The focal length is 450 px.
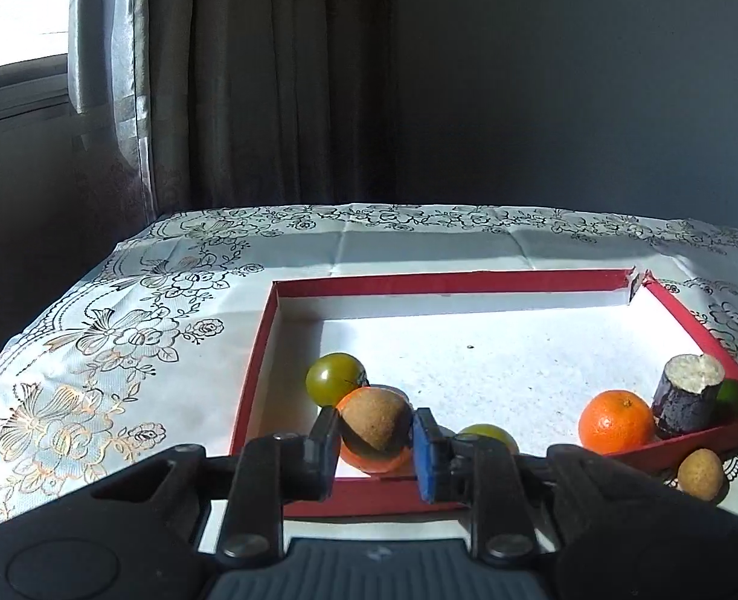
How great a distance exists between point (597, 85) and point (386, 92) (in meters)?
0.610

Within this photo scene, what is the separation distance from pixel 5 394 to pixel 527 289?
42.3 centimetres

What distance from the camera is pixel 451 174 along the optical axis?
1.277m

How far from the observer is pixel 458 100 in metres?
1.184

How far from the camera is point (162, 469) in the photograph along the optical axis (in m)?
0.084

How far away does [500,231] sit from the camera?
0.528 meters

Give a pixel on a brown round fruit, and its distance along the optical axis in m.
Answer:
(375, 423), 0.202 m

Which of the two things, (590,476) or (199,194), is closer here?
(590,476)

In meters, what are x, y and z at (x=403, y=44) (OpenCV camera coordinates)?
(0.096, -0.746, 1.162)

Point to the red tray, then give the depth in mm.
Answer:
(255, 372), 248 mm

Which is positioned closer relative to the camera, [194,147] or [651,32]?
[194,147]

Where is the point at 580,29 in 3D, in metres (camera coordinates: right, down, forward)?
(0.579, -0.753, 0.984)

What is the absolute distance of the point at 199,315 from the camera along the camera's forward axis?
13.96 inches

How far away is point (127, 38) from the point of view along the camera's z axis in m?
0.519

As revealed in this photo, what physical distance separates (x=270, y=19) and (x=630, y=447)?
0.864 m

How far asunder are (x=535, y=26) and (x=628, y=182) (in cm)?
51.8

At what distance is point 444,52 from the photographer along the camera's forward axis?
1138mm

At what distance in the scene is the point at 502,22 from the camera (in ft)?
3.443

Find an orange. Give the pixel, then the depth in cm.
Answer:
(375,460), 19.8 cm

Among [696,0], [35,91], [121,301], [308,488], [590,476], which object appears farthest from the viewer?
[696,0]
